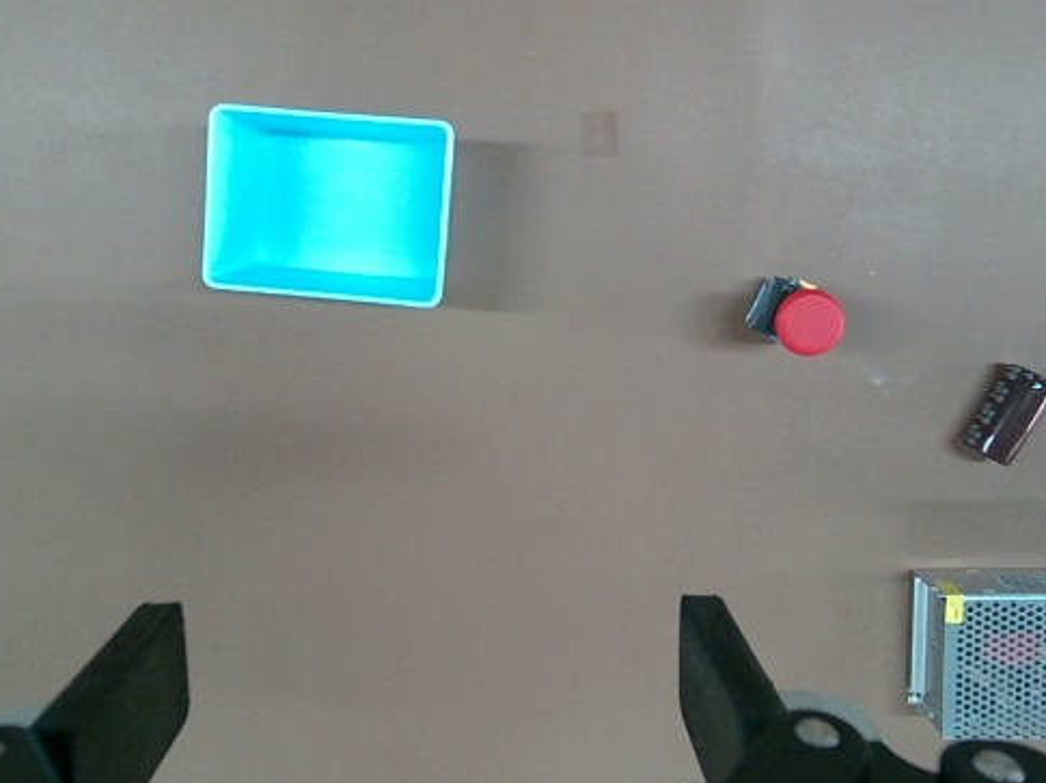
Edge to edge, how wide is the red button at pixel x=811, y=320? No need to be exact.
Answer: Approximately 4 centimeters.
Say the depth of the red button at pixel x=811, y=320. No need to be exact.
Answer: It's roughly 47 centimeters from the lens.
